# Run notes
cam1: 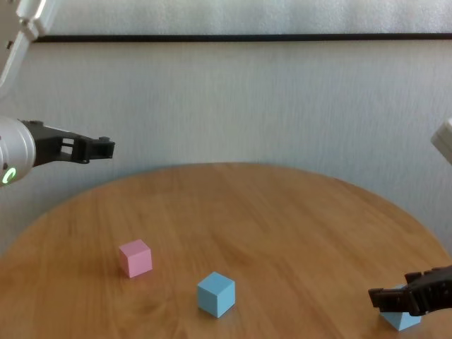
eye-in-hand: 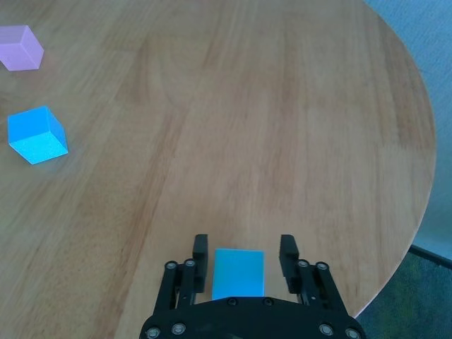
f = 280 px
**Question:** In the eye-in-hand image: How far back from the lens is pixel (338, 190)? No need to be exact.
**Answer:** ~9 inches

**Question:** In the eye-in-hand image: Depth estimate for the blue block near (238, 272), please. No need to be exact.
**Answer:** ~6 inches

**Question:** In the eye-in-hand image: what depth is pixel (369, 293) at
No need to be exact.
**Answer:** ~7 inches

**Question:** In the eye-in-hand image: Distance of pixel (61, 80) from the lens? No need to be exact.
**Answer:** ~11 inches

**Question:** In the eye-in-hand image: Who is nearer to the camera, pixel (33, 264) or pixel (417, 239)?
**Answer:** Pixel (33, 264)

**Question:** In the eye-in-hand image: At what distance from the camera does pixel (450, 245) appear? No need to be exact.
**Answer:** ~34 inches

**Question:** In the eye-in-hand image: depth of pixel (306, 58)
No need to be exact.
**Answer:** ~12 inches

